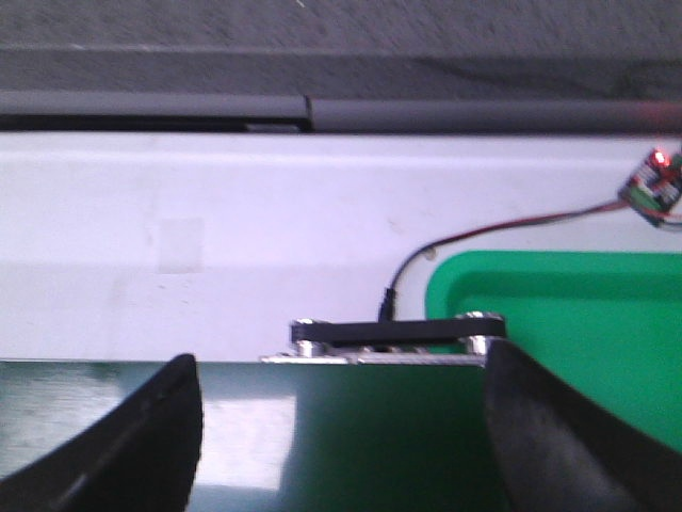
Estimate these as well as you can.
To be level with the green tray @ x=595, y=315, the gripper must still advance 20.7 centimeters.
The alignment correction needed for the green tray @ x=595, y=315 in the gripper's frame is 16.7 centimeters to the right and 9.4 centimeters down.
